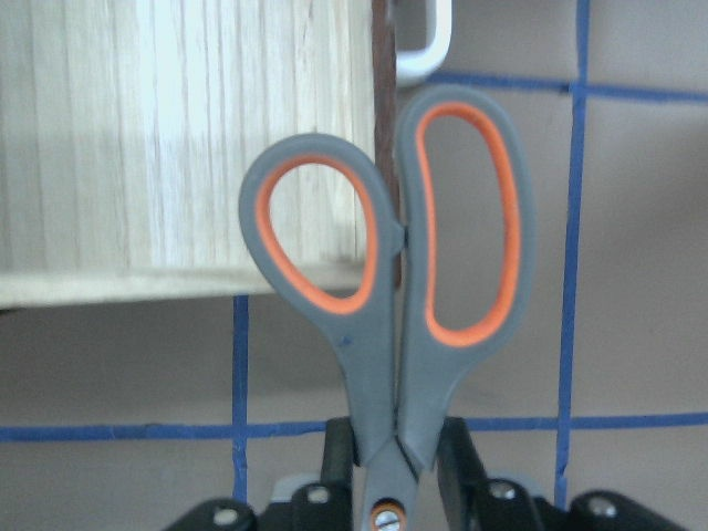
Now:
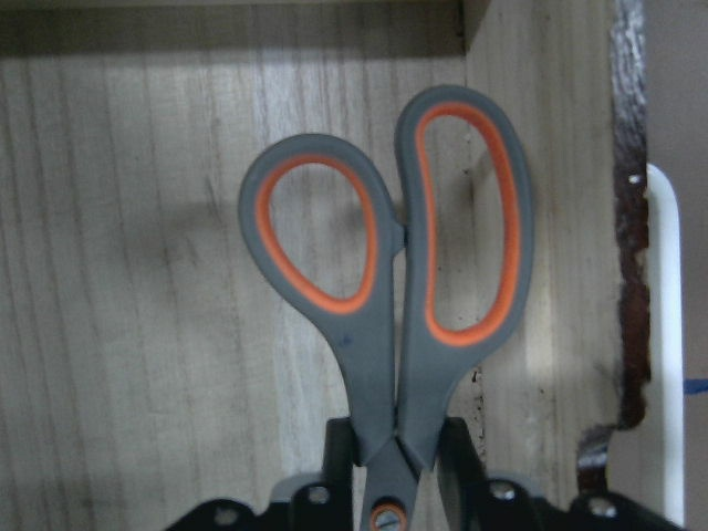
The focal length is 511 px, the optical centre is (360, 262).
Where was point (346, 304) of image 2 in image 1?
moved
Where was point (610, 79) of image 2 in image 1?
out of view
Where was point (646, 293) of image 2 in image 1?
out of view
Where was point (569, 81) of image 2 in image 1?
out of view
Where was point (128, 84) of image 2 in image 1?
out of view
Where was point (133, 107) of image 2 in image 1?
out of view
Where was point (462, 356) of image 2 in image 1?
moved
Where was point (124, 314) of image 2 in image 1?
out of view
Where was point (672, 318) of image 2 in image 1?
out of view
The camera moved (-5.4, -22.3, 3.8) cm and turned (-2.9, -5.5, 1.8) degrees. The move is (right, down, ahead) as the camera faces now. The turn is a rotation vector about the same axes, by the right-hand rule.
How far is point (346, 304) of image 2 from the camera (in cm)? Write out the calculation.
Same point in image 1: it moved, so can't triangulate
Depth by eye ~ 13.6 cm
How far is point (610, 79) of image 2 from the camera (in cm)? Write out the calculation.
Same point in image 1: out of view, so can't triangulate
Depth by eye ~ 11.8 cm
